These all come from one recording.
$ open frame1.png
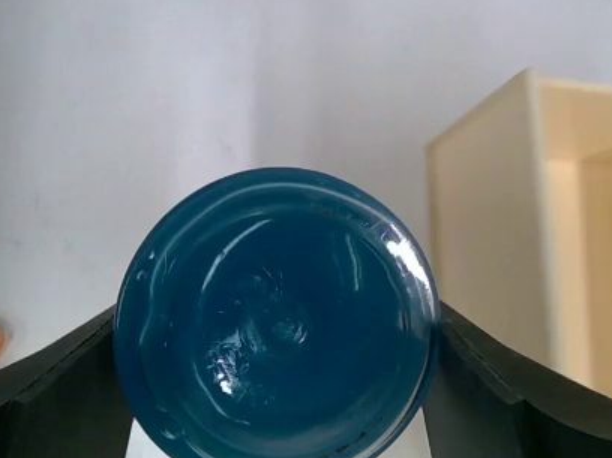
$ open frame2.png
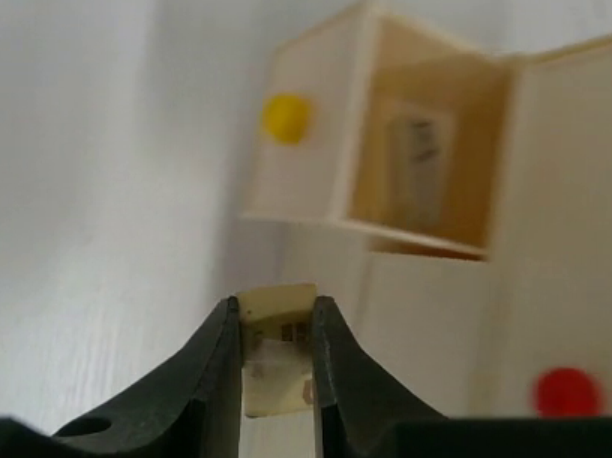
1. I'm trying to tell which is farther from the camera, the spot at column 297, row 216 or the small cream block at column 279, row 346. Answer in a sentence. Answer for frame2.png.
The farther one is the spot at column 297, row 216.
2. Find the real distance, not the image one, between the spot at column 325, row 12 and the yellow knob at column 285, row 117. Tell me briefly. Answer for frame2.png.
Looks like 0.179 metres.
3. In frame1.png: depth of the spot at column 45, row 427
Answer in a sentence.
I'd say 0.087 metres.
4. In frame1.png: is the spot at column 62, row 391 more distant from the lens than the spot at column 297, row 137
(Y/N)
N.
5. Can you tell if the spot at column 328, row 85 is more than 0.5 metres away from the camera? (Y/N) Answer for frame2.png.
N.
